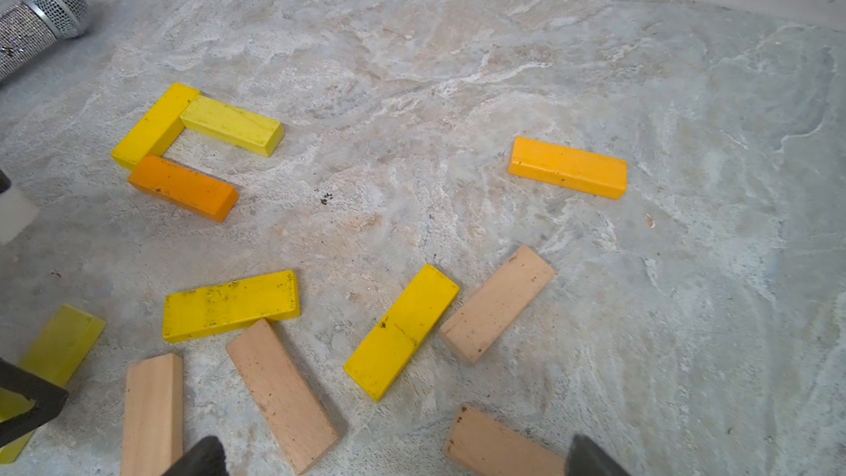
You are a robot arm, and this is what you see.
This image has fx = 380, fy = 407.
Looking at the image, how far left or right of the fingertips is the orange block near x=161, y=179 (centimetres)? left: 19.2 cm
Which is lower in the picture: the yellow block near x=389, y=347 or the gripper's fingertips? the gripper's fingertips
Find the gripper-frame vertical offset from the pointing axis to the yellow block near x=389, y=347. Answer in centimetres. down: 8.2 cm
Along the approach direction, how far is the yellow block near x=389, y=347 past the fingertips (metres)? 0.128 m
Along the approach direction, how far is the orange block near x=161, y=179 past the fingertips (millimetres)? 237 mm
